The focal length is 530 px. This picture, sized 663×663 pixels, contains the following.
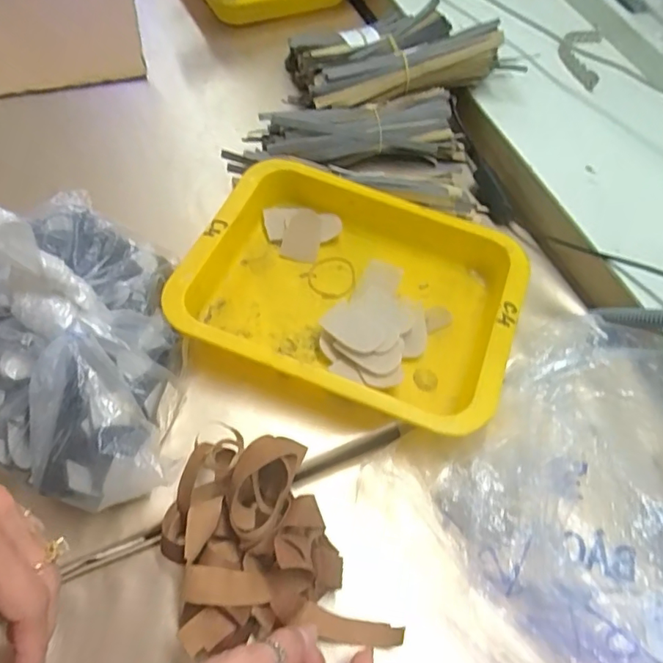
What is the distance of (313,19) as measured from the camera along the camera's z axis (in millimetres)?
643

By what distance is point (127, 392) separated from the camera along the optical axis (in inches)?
14.00

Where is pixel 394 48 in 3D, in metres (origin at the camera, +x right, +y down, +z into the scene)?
(0.065, -0.291, 0.557)

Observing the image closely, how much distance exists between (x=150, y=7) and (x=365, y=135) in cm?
35.3

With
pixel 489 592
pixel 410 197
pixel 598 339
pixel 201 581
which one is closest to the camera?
pixel 201 581

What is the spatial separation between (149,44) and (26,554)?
1.898 ft

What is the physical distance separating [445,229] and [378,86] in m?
0.17

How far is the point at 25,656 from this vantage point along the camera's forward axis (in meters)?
0.23

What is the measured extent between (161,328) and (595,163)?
16.90 inches

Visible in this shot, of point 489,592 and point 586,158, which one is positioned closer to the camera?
point 489,592

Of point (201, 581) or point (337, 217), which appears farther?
point (337, 217)

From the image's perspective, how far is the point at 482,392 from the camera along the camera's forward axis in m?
0.37

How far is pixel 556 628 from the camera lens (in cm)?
32.8

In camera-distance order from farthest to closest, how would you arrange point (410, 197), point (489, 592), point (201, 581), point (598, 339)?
point (410, 197), point (598, 339), point (489, 592), point (201, 581)

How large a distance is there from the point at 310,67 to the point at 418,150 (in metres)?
0.14

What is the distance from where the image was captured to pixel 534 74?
21.78 inches

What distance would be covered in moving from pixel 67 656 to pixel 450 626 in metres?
0.24

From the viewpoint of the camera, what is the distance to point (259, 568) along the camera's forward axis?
33.8 cm

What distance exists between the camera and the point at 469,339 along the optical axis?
1.446ft

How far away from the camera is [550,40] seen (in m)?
0.57

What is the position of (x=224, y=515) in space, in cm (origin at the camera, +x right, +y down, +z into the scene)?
(-6.9, 11.8, 34.1)

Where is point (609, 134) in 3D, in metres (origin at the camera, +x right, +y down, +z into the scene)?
(0.267, -0.189, 0.517)
